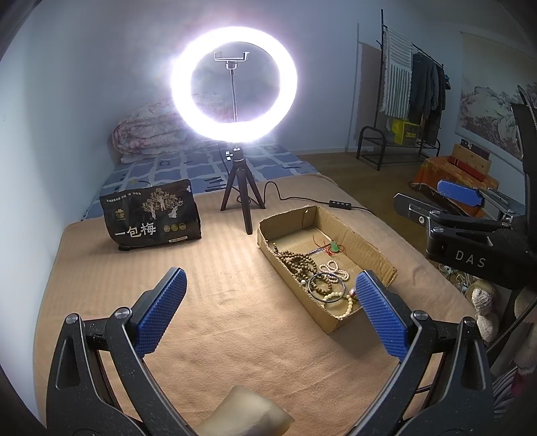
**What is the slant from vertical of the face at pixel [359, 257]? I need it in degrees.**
13°

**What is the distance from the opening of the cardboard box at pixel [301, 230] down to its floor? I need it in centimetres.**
5.5cm

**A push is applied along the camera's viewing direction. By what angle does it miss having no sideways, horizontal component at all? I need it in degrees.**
55°

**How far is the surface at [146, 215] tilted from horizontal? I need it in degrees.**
79°

